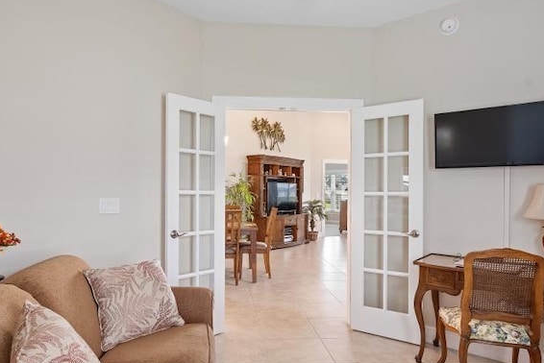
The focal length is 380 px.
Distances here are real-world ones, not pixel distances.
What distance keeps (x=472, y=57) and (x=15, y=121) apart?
137 inches

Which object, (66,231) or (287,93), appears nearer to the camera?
(66,231)

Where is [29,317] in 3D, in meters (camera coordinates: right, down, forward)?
(-0.88, 0.49, 1.39)

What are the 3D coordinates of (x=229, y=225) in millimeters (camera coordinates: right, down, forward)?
(-610, 625, 5477)

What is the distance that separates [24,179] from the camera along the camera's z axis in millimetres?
2519

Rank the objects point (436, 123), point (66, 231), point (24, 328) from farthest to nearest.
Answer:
point (436, 123), point (66, 231), point (24, 328)

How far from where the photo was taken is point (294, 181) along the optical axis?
383 inches

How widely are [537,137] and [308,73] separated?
6.64 feet

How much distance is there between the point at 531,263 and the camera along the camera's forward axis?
226 centimetres

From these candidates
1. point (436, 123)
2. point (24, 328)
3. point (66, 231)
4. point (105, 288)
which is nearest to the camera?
point (24, 328)

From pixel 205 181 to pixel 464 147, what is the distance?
7.50ft

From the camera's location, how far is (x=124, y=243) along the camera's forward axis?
10.2 ft

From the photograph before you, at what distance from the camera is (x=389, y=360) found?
3.03 m

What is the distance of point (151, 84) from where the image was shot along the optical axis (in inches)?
130

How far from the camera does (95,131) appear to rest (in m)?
2.91

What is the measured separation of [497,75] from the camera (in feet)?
10.2

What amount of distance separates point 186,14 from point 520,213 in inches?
131

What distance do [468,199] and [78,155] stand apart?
10.2ft

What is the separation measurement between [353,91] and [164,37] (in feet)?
6.02

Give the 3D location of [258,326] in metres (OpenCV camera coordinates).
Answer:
(-0.14, 1.45, 3.82)

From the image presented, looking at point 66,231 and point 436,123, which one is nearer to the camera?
point 66,231

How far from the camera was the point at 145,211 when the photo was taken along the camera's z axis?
326cm
